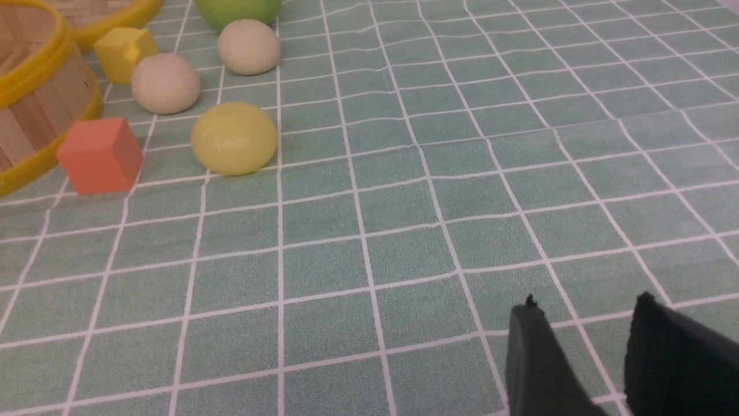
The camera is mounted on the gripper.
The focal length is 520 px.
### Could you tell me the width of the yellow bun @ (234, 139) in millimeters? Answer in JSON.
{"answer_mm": 55}

